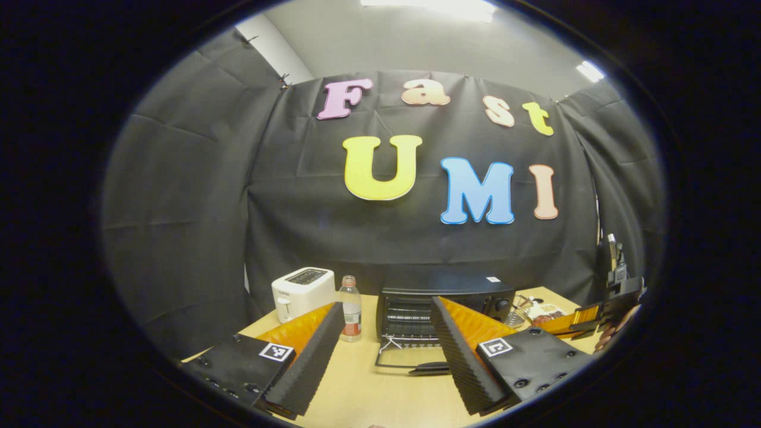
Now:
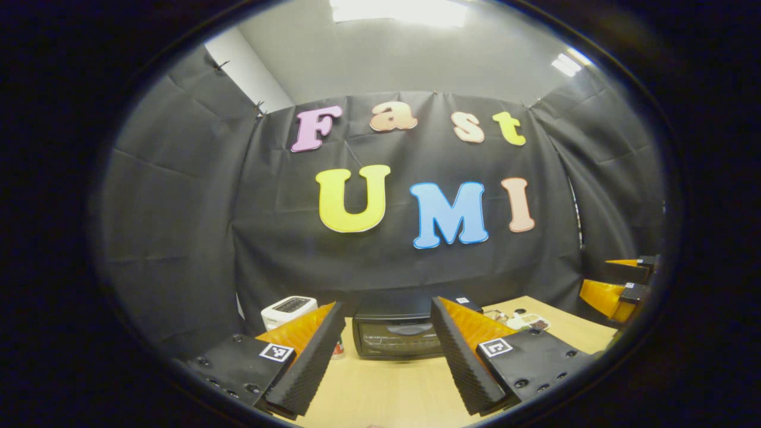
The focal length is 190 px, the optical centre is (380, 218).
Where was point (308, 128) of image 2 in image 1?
[336, 97]
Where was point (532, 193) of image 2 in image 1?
[558, 183]
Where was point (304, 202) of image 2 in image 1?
[328, 167]
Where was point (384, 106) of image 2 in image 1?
[416, 82]
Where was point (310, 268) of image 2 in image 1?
[328, 238]
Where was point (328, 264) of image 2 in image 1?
[348, 234]
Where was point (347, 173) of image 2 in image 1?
[377, 141]
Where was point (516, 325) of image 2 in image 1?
[535, 314]
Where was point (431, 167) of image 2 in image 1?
[462, 144]
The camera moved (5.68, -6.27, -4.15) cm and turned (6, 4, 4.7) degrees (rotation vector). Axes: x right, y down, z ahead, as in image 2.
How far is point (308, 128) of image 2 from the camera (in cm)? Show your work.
In image 1: (336, 97)
Lens distortion: too large to triangulate
Estimated depth: about 97.5 cm
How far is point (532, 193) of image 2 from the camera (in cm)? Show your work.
In image 1: (558, 183)
Lens distortion: too large to triangulate
Estimated depth: about 83.7 cm
